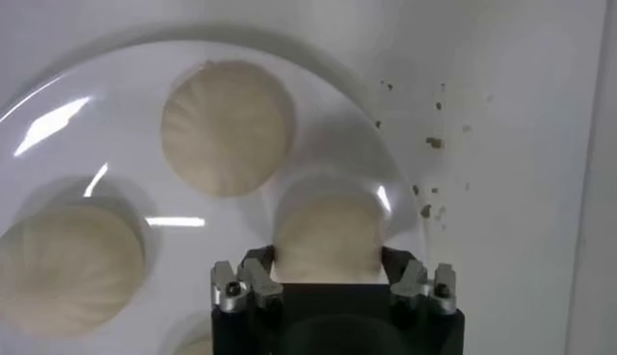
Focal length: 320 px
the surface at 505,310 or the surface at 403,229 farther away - the surface at 505,310
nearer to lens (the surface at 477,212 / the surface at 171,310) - the surface at 171,310
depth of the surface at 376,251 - 23 centimetres
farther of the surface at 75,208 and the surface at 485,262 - the surface at 485,262
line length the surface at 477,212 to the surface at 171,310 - 26 centimetres
